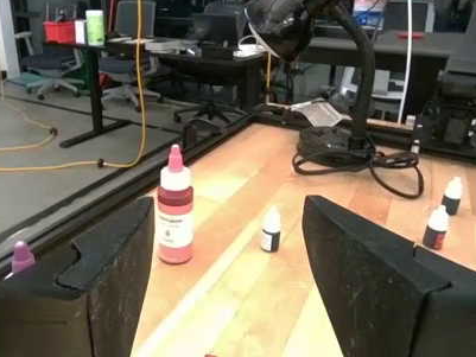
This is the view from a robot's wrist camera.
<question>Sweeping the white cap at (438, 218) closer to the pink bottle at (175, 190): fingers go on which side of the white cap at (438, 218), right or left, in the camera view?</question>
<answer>Right</answer>
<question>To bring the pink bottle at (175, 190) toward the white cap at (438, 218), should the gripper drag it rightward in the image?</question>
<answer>Yes</answer>
